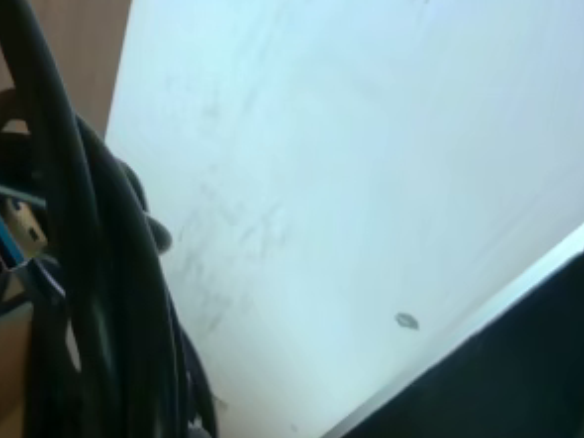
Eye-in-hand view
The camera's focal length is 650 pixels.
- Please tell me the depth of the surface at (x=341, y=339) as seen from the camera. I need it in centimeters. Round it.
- 65 centimeters
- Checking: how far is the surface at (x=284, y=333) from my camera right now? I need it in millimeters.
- 686 millimeters
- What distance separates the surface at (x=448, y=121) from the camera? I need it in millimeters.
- 460 millimeters
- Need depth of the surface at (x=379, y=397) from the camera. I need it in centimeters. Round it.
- 69 centimeters
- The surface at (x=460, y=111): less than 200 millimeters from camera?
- No
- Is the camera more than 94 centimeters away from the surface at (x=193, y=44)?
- No
